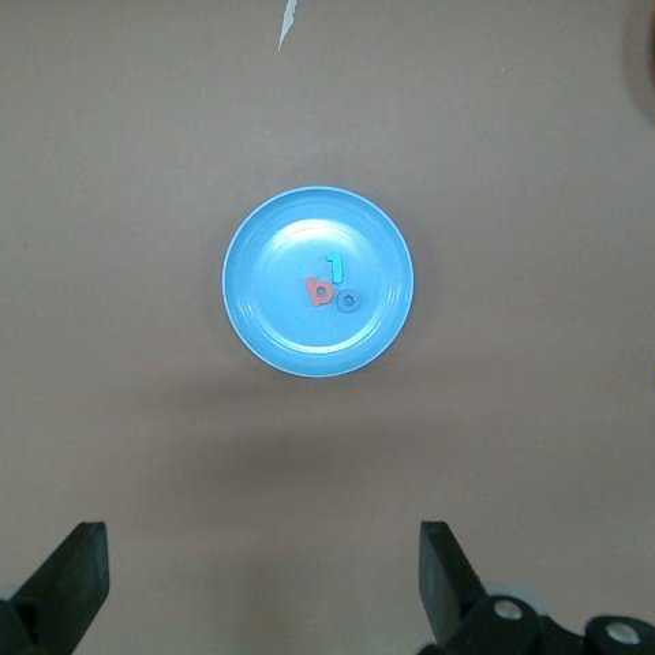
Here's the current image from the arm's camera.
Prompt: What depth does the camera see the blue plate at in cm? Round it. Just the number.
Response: 56

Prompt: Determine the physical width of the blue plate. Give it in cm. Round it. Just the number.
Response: 20

